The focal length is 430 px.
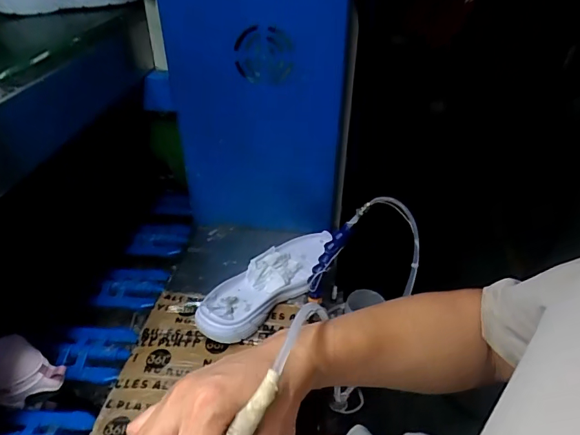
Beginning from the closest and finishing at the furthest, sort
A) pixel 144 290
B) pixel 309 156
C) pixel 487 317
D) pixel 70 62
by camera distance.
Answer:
pixel 487 317, pixel 70 62, pixel 144 290, pixel 309 156

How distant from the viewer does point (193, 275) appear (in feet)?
2.49

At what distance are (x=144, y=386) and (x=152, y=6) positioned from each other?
0.57 m

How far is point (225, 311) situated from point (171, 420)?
39.7cm

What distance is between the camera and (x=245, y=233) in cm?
84.1

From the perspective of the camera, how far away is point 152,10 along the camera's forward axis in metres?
0.68

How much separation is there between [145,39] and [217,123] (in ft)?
0.60

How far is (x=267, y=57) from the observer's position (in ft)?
2.07

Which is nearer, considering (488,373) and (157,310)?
(488,373)

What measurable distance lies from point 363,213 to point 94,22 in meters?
0.52

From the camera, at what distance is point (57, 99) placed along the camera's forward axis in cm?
68.3

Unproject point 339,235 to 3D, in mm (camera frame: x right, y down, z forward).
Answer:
(76, 27, 655)

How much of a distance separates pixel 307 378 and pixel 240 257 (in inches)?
20.47

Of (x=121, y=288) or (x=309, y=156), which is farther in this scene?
(x=309, y=156)

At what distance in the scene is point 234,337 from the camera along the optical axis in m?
0.62

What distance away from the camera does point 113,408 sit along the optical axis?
0.55 m

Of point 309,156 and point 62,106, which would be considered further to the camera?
point 309,156

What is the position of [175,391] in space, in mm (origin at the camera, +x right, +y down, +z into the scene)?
(-71, 107, 264)

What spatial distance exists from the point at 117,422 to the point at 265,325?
9.24 inches

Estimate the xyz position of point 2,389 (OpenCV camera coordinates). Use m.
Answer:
(-0.378, 0.226, 0.562)

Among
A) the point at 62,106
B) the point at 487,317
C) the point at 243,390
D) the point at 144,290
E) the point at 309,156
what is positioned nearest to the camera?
the point at 243,390

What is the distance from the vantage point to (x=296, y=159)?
0.87 meters

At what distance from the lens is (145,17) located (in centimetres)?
69.8
